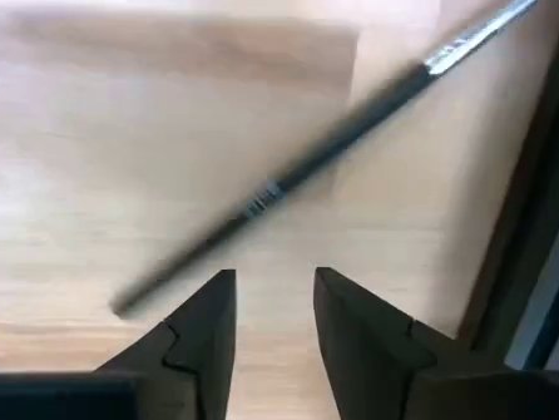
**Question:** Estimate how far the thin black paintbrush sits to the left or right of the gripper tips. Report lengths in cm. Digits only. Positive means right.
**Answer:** 2.7

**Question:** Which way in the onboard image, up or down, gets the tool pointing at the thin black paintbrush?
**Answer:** up

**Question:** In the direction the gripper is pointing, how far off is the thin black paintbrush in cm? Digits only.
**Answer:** 0.8

